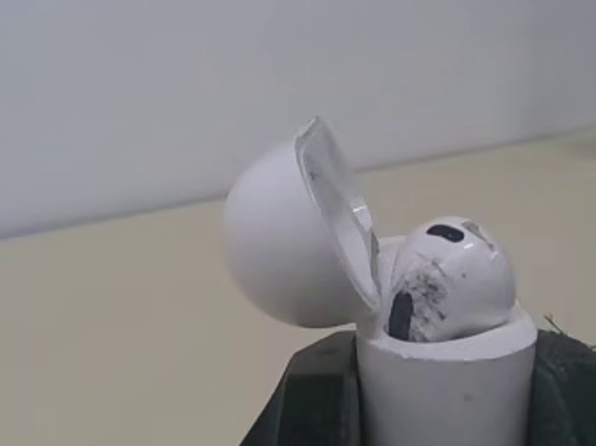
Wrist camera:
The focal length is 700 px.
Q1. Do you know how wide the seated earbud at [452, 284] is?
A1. 1.4 cm

